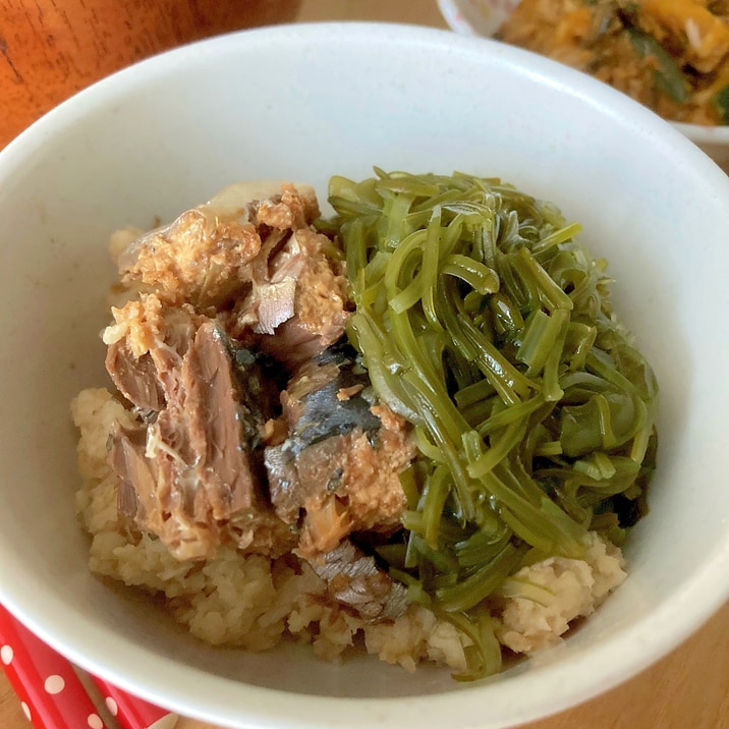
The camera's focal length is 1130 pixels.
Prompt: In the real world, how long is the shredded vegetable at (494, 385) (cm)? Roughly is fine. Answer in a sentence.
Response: In real life, the shredded vegetable at (494, 385) is about 8 centimeters long.

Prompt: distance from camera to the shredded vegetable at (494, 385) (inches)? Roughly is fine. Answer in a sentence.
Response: The distance between the lens and the shredded vegetable at (494, 385) is 7 inches.

